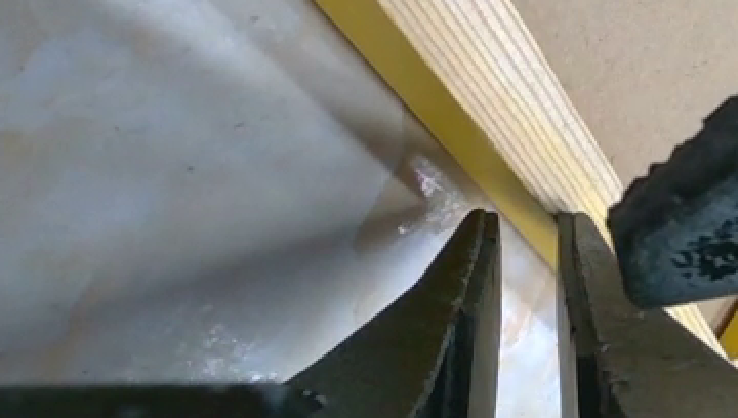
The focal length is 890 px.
Question: I'd like to know which is nearer the camera: pixel column 540, row 400 or pixel column 572, row 259.
Answer: pixel column 572, row 259

Question: Compared with pixel column 62, row 23, is pixel column 251, row 138 closer to the camera?
Answer: nope

Question: distance from pixel column 540, row 400 to pixel column 251, row 138? Answer in m. Just the number.
Answer: 0.118

Question: For pixel column 294, row 123 and pixel column 616, row 187, whose distance to the camera is larger?
Answer: pixel column 616, row 187

Question: Check whether the distance from the camera to pixel column 50, row 246 exceeds 0.061 m.
Answer: yep

